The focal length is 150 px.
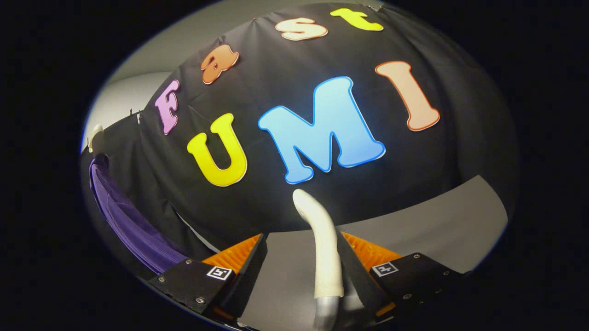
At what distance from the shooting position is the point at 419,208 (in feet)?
0.673

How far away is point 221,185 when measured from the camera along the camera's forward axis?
0.626m

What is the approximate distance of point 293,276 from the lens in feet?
0.648

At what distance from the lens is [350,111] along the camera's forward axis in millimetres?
395

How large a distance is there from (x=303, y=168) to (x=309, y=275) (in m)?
0.382

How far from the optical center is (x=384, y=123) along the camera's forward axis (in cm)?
38.3

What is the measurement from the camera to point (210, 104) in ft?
1.676

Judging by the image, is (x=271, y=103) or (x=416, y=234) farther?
(x=271, y=103)

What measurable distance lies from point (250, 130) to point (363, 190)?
1.533 ft

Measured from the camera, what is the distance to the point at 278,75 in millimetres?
407

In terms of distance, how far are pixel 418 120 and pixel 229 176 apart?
75.8 centimetres

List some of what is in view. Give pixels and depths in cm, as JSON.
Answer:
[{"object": "black cloth wall", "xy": [428, 161], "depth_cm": 38.0}]

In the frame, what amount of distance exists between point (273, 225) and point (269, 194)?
0.184m

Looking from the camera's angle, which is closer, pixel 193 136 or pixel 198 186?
pixel 193 136

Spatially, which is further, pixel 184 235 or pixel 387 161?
pixel 184 235

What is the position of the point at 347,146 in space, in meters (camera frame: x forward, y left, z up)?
(0.438, -0.145, 0.087)

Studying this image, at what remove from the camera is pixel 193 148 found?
59.3 cm

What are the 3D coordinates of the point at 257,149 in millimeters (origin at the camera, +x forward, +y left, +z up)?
(535, 155, 94)
